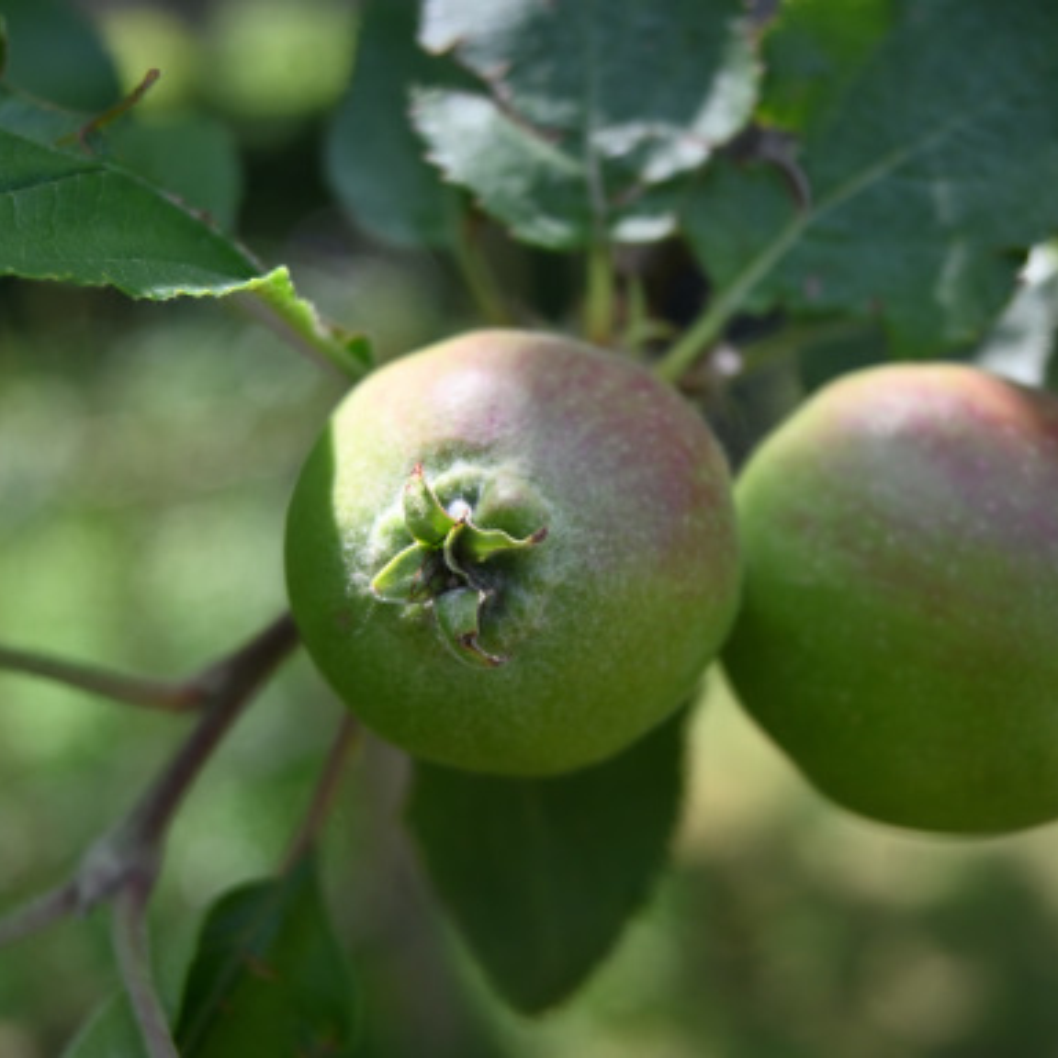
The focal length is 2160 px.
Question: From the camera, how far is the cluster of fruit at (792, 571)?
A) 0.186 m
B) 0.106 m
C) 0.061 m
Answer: A

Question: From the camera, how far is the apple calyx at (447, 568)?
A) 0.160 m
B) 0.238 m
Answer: A

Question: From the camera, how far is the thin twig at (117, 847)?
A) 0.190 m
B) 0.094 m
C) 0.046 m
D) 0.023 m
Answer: A

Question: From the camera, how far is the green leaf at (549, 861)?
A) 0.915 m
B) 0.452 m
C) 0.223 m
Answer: C

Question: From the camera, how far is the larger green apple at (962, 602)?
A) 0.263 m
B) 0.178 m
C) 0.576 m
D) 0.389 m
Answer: B

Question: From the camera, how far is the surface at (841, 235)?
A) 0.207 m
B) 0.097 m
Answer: A

